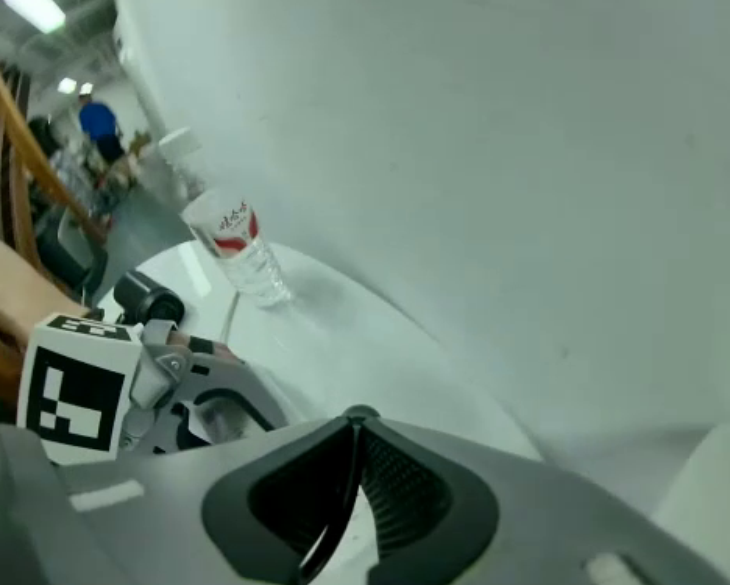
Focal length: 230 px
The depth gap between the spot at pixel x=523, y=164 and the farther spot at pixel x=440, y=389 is 0.14 metres.
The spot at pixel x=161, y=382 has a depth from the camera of 0.10 metres.
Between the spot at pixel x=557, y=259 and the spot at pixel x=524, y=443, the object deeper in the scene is the spot at pixel x=524, y=443.
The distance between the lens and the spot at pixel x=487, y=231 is 0.15 metres.
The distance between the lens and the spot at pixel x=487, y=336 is 0.20 metres.
